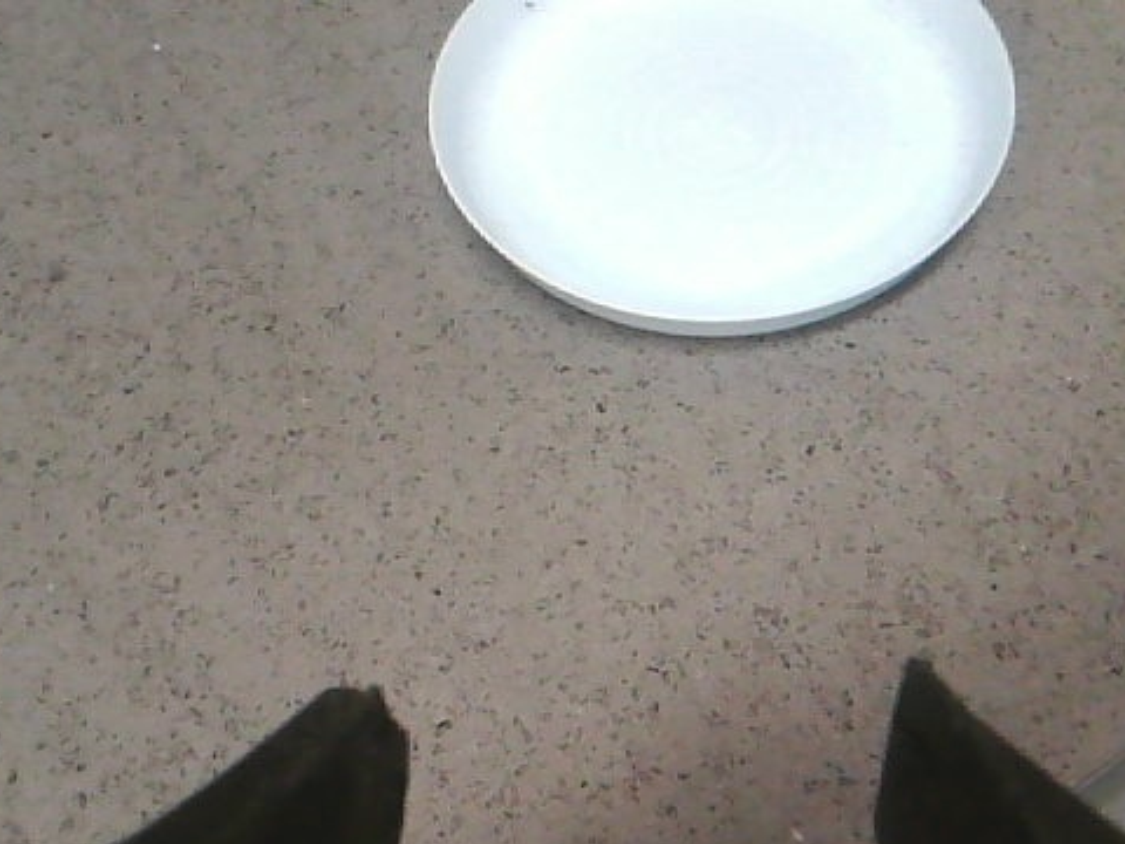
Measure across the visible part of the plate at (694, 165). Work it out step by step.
Actual size ≈ 17.0 cm
Opposite edges: (439, 167), (999, 167)
Size in the image = 999 - 439 = 560 px
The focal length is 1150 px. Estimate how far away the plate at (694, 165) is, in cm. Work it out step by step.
Distance = focal length × actual size / size in the image = 1150 × 17.0 / 560 = 34.9 cm
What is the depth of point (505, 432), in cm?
33.2
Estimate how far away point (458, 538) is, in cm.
31.7
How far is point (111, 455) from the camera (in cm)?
33.5
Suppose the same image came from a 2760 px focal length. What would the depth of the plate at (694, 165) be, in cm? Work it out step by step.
Distance = focal length × actual size / size in the image = 2760 × 17.0 / 560 = 83.8 cm
